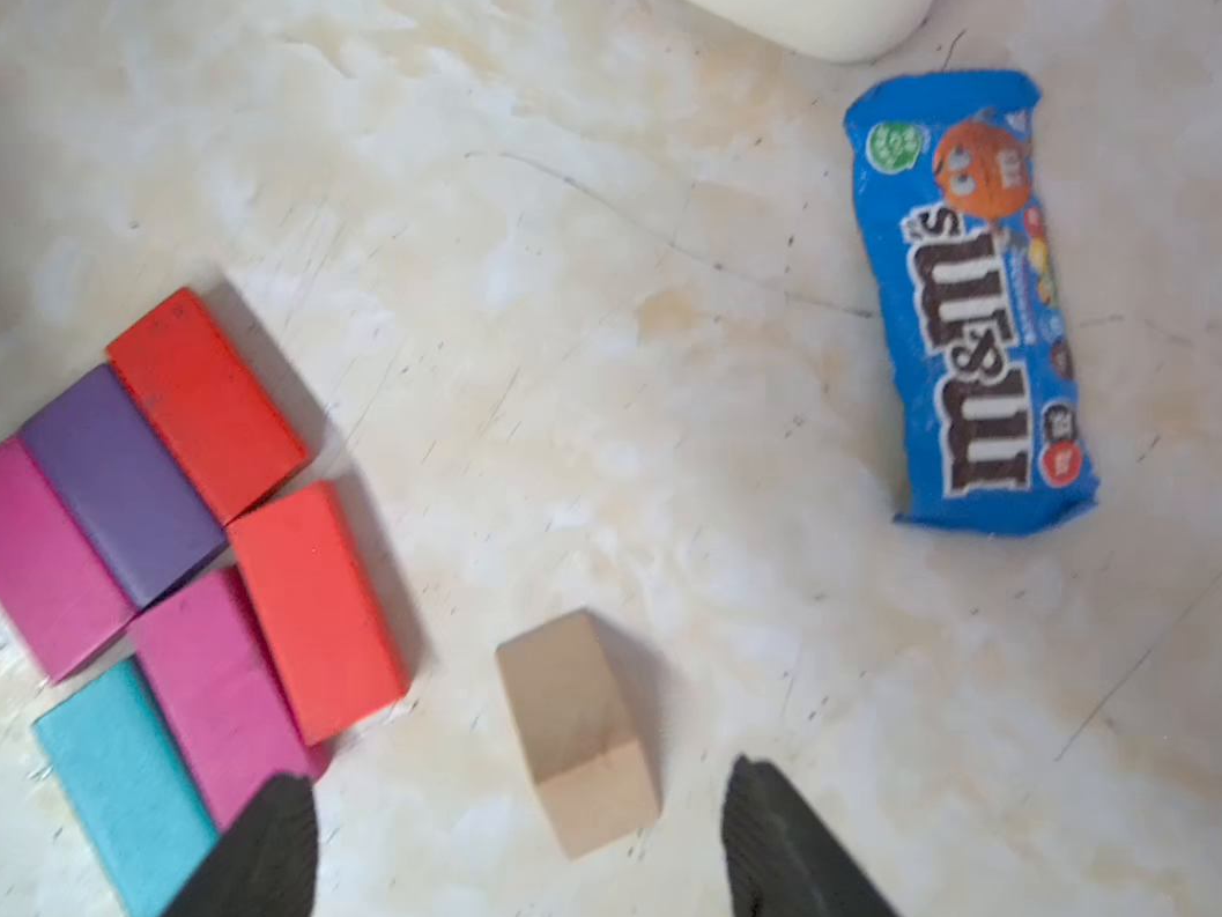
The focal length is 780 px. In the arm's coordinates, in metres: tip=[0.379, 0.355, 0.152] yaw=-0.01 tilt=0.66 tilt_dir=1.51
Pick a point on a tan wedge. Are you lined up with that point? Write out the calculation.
Tan wedge: pixel (582, 732)
Where the gripper would land if it went straight down: (501, 650)
Error right in the image: about 0.021 m
Error up in the image: about -0.016 m
Image right, in the arm's axes = (cos(yaw), sin(yaw)) = (cos(-0.01), sin(-0.01)) = (1.000, -0.010)
Image up, in the arm's axes = (-sin(yaw), cos(yaw)) = (0.010, 1.000)
Move = error right * image right + error up * image up = 0.021 * (1.000, -0.010) + (-0.016) * (0.010, 1.000) = (0.021, -0.016) m
Goal = tip + move = (0.379, 0.355) + (0.021, -0.016) = (0.400, 0.339) m
Length of the move = sqrt(0.021^2 + (-0.016)^2) = 0.026 m
Lined up (within 0.02 m)? 0.026 >= 0.02, so no
